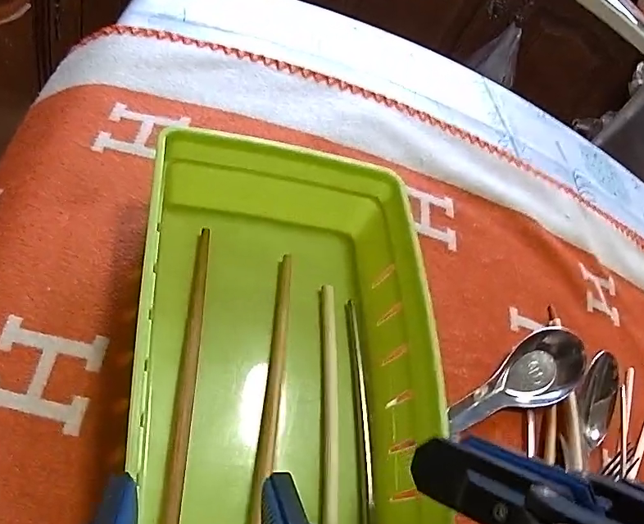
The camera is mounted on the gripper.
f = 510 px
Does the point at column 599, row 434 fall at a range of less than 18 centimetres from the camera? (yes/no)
no
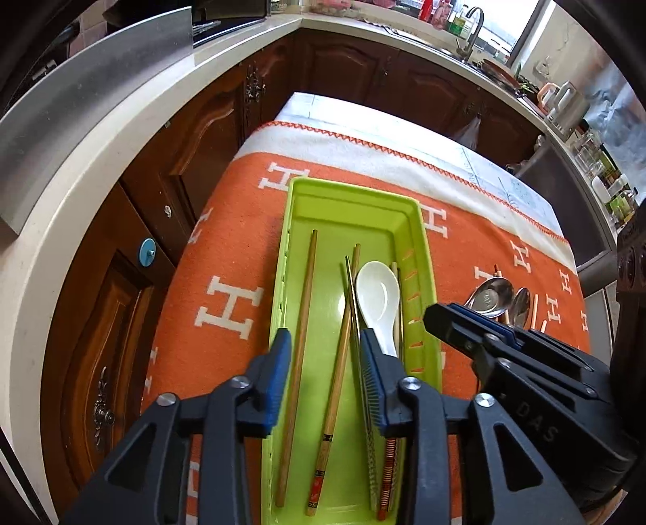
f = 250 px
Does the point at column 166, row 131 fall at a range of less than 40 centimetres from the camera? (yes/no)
yes
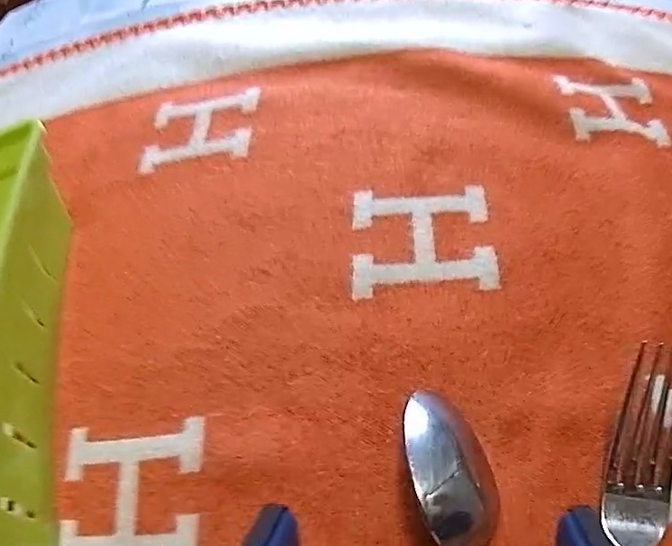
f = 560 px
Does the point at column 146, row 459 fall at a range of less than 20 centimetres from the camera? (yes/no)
yes
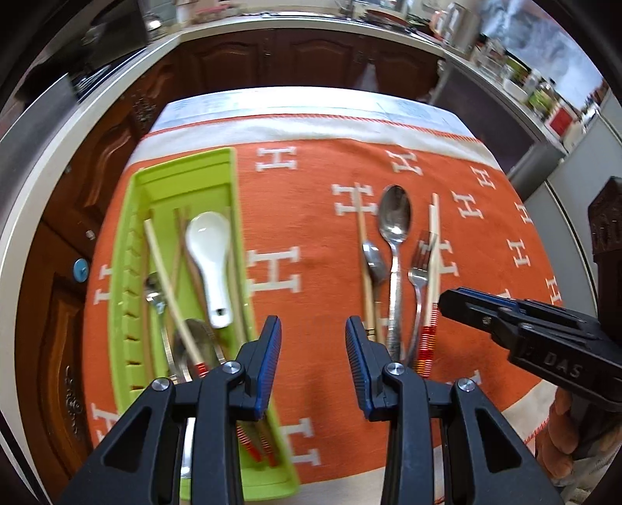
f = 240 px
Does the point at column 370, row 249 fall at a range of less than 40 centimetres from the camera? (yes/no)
yes
